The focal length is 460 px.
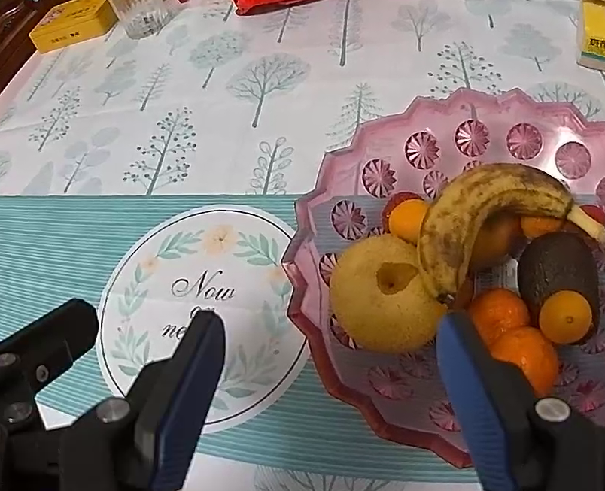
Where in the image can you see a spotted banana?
(472,216)

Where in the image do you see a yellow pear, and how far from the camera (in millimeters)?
(382, 295), 246 millimeters

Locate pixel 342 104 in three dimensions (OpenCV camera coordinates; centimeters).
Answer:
(4.1, -14.3, 45.3)

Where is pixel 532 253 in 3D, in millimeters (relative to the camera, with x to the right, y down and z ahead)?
(150, 8, 275)

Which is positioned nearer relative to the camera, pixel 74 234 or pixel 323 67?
pixel 74 234

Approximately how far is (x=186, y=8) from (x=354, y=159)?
1.680ft

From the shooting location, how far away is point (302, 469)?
28.5 cm

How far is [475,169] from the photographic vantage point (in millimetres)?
264

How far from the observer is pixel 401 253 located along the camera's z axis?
260mm

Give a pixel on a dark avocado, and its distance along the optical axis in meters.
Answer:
(555, 269), 0.257 meters

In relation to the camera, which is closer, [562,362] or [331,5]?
[562,362]

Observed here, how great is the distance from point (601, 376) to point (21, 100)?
0.842 metres

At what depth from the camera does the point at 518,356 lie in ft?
0.761

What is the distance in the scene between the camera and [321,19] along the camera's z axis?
55.1cm

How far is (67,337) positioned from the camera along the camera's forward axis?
0.129 metres

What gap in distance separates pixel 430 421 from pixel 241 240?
0.739 ft

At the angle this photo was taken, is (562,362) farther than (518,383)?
Yes

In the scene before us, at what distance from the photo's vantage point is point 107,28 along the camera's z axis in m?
0.691

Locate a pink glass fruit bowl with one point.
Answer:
(487,141)

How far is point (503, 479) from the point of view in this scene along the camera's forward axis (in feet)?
0.232

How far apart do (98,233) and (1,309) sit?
0.146 metres
